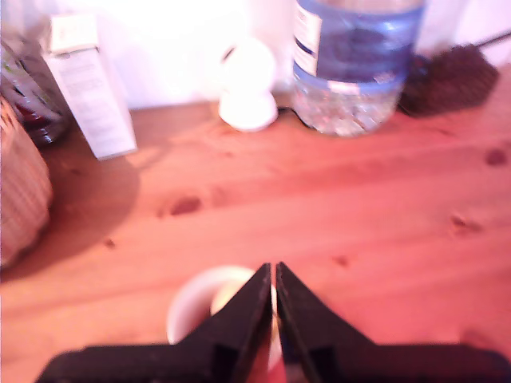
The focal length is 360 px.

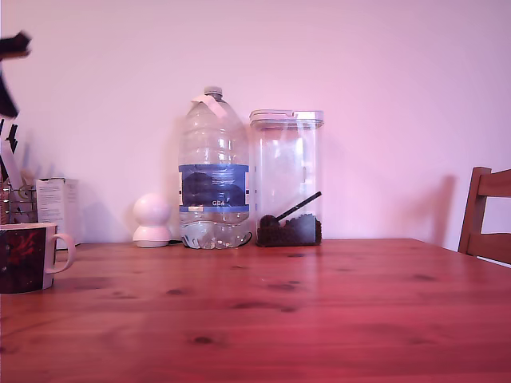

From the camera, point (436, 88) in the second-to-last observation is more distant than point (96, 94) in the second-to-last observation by 10 cm.
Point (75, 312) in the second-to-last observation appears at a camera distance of 34 cm.
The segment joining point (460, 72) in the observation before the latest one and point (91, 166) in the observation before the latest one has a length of 51 cm.
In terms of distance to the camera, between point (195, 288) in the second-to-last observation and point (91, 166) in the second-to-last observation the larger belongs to point (91, 166) in the second-to-last observation.
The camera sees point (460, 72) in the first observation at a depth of 50 cm.
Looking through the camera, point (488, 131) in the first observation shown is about 51 cm away.
